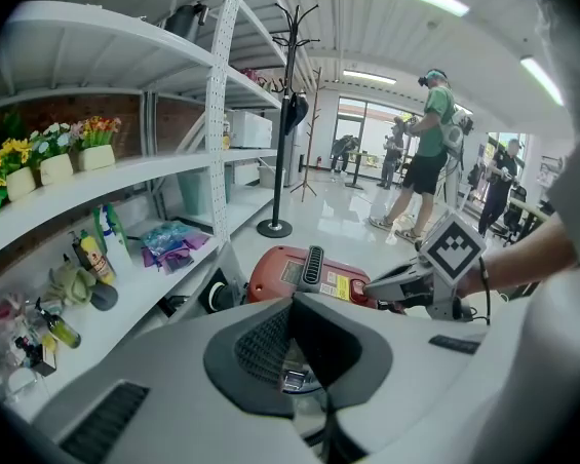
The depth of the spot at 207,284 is 0.28 m.
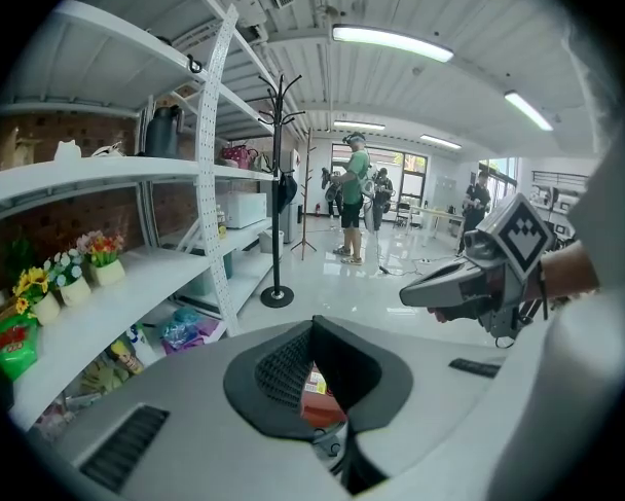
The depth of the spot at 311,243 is 2.75 m.
